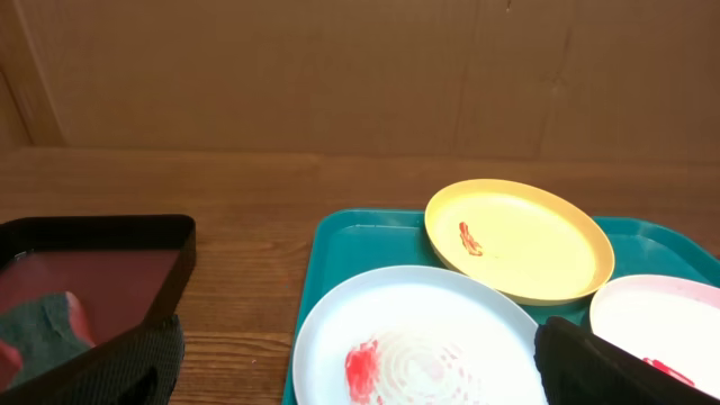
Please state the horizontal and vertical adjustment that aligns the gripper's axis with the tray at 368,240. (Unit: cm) Right by 1 cm, down by 14 cm
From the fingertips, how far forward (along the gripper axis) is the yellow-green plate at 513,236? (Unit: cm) 28 cm
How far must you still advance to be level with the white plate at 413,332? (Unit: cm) 15 cm
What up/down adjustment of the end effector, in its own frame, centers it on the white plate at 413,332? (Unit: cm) Down by 15 cm
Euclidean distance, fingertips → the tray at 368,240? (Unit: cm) 31 cm
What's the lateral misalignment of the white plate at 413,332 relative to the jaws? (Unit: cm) Right by 4 cm
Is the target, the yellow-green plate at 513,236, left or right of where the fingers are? Right
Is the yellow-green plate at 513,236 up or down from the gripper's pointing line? Down
